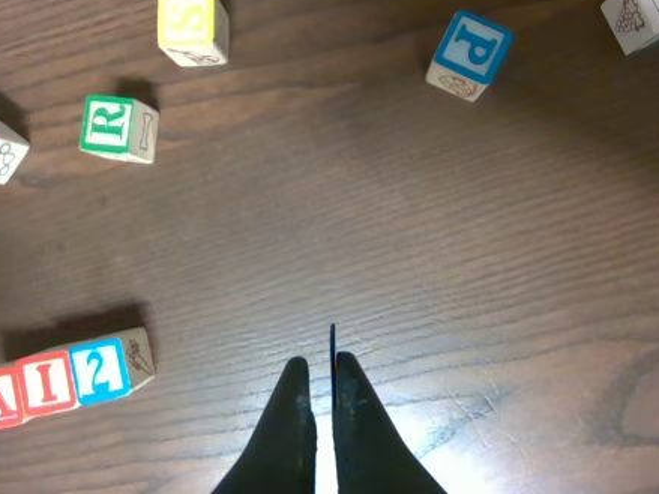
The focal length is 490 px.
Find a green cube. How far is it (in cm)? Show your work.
Position in the image: (117, 135)
Opposite edges: (116, 158), (125, 97)
Span in pixels = √((125 − 116)² + (158 − 97)²) = 62 px
True span ≈ 3.2 cm
Distance = focal length × true span / span in pixels = 490 × 3.2 / 62 = 25.3 cm
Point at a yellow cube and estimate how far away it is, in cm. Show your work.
Position in the image: (191, 14)
Opposite edges: (158, 28), (227, 28)
Span in pixels = 227 − 158 = 69 px
True span ≈ 3.6 cm
Distance = focal length × true span / span in pixels = 490 × 3.6 / 69 = 25.6 cm
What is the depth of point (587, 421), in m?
0.253
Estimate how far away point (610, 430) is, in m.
0.251
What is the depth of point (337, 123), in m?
0.272
